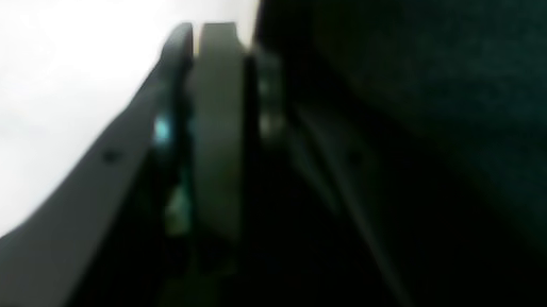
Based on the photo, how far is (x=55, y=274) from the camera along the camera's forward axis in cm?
6.3

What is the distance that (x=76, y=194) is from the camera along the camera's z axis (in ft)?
0.249

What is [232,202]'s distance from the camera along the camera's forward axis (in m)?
0.095

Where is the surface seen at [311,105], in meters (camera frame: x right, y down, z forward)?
(0.006, -0.008, 0.095)

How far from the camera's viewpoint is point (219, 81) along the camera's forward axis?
96 mm

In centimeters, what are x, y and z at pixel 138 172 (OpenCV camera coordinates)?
(-1.9, 0.3, 8.0)

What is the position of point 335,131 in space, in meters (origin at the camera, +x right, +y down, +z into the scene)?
(0.009, -0.003, 0.087)

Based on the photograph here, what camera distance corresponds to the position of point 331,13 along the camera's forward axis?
11.0cm

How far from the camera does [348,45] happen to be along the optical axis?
0.111 metres

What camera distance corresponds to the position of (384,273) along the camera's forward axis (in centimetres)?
6.6

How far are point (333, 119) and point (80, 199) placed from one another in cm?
3.9

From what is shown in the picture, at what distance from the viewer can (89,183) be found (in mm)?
78

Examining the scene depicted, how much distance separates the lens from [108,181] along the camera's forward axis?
0.256 ft
